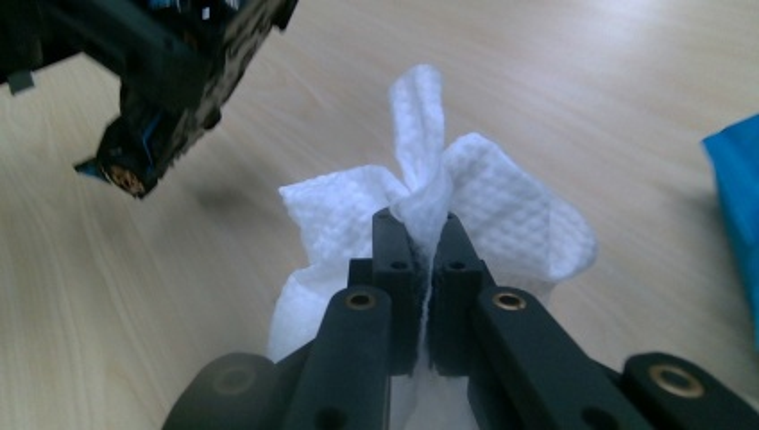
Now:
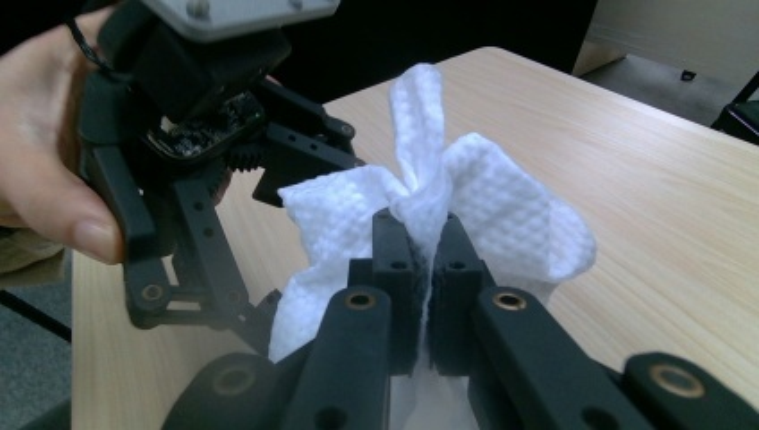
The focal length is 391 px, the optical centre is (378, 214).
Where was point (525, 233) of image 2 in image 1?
moved
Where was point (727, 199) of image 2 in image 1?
[630, 21]
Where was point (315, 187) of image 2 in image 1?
moved
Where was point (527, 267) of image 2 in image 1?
moved
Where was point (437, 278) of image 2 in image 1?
on the gripper
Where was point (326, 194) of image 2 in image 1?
moved
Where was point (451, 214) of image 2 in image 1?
moved
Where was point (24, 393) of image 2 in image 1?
out of view
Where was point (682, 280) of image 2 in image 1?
[580, 90]
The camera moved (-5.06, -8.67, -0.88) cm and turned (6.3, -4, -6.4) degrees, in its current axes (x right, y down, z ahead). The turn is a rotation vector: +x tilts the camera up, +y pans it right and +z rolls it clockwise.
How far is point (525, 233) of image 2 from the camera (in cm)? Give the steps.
In image 1: it moved, so can't triangulate
Depth ≈ 9.6 cm
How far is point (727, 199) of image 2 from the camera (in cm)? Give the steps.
In image 1: (630, 21)
Lens distortion: small
Corrected for the turn = (630, 21) rotated by (-6.3, 4, 6.4) degrees = (676, 94)
Disparity in y = 94 - 199 = -105 px
Pixels from centre = 94 - 214 = -120 px
Depth = (focal length × move down - pixels from centre × move ahead) / disparity = (391 × (-8.67) - (-120) × (-0.88)) / (-105) = (-3389.97 - 105.6) / (-105) = -3495.57 / (-105) = 33.3 cm
